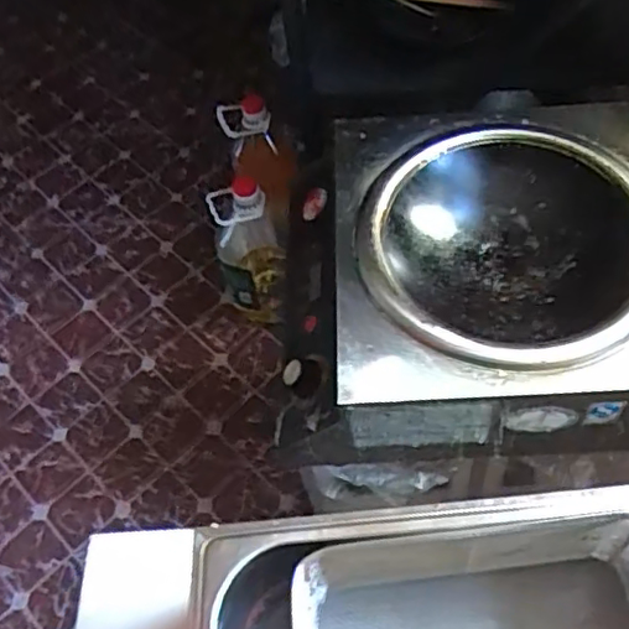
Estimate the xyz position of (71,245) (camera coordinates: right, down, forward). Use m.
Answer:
(-0.530, -0.152, 1.616)

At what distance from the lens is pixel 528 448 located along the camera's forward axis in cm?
79.9

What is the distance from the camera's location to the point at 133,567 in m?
0.66

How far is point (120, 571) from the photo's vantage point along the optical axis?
665 millimetres

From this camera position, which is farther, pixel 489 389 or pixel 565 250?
pixel 565 250

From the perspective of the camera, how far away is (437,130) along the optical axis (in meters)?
0.85

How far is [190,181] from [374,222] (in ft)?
3.44

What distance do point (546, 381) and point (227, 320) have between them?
0.93 metres

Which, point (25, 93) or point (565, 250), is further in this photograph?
point (25, 93)

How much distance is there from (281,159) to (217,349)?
0.41 meters

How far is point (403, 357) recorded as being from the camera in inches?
28.36

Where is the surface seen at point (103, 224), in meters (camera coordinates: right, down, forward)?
(-0.466, -0.200, 1.632)

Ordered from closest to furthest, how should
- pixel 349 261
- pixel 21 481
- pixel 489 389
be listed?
1. pixel 489 389
2. pixel 349 261
3. pixel 21 481

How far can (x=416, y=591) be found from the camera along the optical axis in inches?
18.54

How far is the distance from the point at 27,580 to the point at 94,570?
2.334ft

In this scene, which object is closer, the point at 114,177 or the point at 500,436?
the point at 500,436

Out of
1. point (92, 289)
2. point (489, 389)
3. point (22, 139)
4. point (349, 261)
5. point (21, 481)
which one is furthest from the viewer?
point (22, 139)

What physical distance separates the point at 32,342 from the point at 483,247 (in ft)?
3.38

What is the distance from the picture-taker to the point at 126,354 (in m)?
1.49

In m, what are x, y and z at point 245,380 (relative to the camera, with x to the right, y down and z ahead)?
(-0.135, 0.131, 1.453)

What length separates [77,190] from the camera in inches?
66.39

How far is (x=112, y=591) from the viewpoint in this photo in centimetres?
66.0

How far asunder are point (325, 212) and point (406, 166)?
5.79 inches
